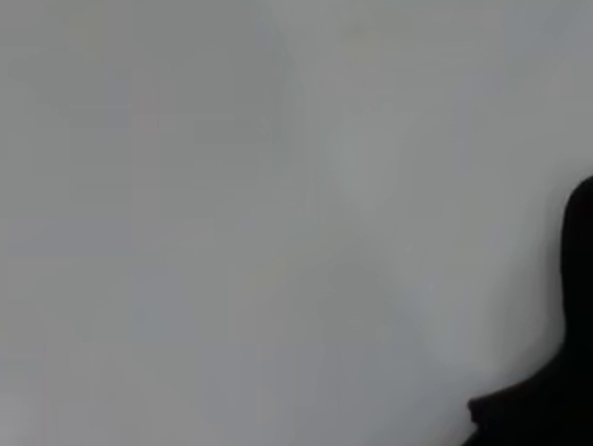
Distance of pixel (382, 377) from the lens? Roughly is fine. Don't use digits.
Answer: one hundred ninety-nine millimetres
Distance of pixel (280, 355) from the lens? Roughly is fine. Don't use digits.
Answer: one hundred ninety-eight millimetres
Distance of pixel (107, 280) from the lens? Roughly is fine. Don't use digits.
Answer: one hundred ninety-eight millimetres
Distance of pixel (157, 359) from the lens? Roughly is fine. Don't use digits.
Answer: one hundred ninety-five millimetres
